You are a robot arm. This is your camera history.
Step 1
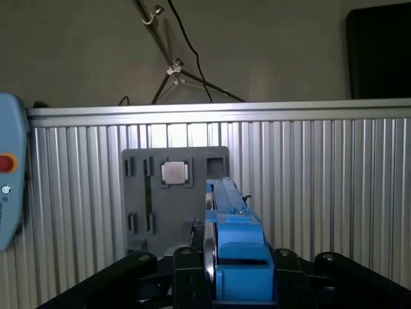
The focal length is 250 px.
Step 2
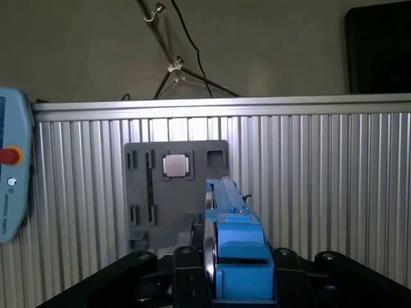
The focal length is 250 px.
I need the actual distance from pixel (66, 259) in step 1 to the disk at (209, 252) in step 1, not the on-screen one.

~52.1 cm

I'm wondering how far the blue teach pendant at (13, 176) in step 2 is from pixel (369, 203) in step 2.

approx 70.2 cm

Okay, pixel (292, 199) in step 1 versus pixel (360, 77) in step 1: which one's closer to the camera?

Pixel (292, 199) in step 1 is nearer the lens.

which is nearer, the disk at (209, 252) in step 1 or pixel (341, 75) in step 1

The disk at (209, 252) in step 1, by the look of it.

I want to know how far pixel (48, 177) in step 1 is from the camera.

Approximately 49.6 cm.

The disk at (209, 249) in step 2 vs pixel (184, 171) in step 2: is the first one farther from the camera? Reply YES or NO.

NO

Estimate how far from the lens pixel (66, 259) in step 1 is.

It's roughly 50.5 cm from the lens.

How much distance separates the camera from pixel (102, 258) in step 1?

Around 50.5 cm.

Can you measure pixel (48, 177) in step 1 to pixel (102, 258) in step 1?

19.6 cm or so.

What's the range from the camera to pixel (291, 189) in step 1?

Roughly 49.6 cm from the viewpoint.

